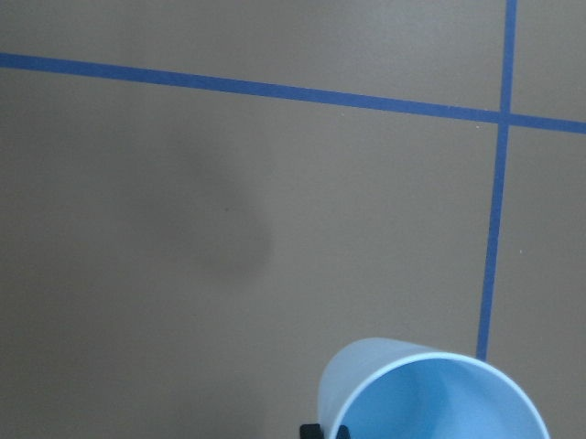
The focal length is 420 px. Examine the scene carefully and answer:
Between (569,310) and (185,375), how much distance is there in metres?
0.336

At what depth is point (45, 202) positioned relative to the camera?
30.6 cm

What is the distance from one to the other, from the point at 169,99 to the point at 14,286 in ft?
0.580

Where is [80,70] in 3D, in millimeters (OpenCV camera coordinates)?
(-153, -109, 306)

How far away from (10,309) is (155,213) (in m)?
0.123

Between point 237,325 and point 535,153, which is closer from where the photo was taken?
point 237,325

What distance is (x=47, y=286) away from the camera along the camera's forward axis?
309 mm

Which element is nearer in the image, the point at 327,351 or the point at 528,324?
the point at 327,351

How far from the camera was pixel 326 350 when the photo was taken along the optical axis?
13.56 inches

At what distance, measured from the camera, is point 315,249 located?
0.339m

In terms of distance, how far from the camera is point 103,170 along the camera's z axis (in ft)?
1.022

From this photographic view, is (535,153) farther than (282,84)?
Yes

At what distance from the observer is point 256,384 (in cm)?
33.6

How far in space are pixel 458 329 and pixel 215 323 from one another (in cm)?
20.3

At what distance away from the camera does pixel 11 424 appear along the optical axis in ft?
1.015

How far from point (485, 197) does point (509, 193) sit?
0.022 meters

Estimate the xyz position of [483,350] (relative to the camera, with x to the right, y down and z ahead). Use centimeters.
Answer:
(16.5, 11.2, 36.6)

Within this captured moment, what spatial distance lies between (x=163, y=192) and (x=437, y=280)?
0.762 ft

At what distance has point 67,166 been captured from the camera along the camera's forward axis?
1.009 feet

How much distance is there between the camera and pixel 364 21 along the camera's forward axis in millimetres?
336

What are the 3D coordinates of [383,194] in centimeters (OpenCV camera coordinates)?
(7.3, -2.2, 34.5)
